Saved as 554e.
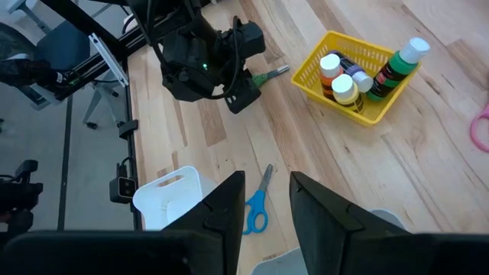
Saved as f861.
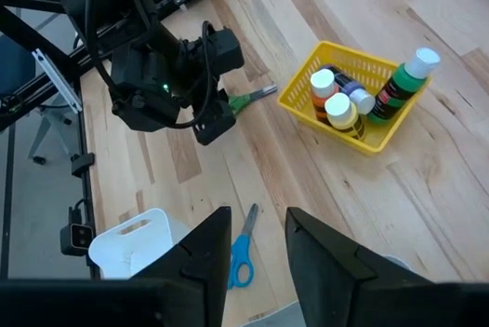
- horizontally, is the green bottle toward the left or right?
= right
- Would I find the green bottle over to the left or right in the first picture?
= right
